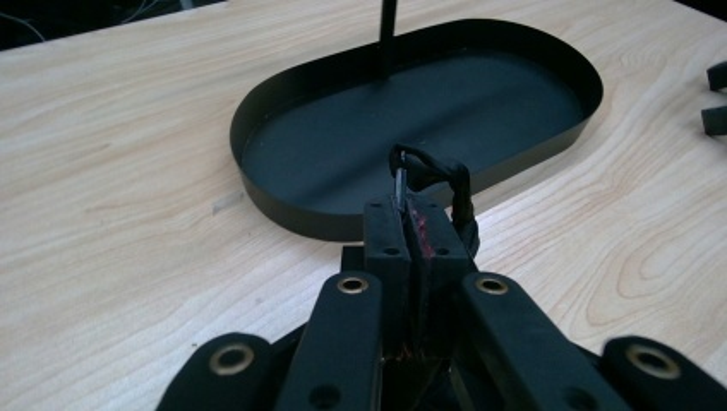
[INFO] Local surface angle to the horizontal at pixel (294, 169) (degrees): 0 deg
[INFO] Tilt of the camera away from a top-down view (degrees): 37 deg
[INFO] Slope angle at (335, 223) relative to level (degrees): 89 deg
